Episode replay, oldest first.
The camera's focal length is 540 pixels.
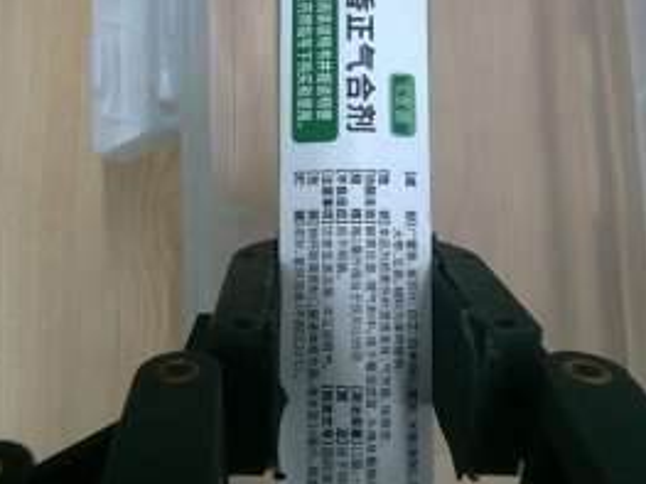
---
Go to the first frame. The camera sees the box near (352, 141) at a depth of 9.6 cm.
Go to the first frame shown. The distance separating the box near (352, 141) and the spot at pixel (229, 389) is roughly 4.8 cm.
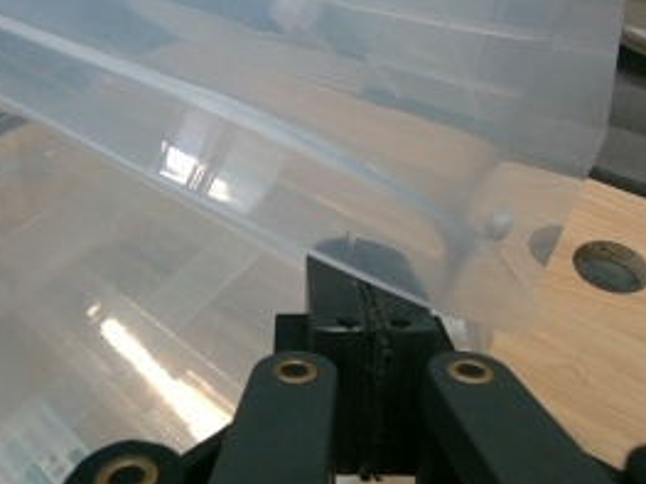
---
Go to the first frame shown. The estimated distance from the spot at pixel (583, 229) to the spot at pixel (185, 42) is 19.6 cm.
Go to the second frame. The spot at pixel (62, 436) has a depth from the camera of 30.5 cm.
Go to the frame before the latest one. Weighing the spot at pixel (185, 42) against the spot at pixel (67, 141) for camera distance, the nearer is the spot at pixel (185, 42).
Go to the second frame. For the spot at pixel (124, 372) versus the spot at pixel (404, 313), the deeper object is the spot at pixel (124, 372).
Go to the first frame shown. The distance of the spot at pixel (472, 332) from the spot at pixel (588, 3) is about 25.0 cm.
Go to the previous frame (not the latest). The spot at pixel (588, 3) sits 26.4 cm from the camera.
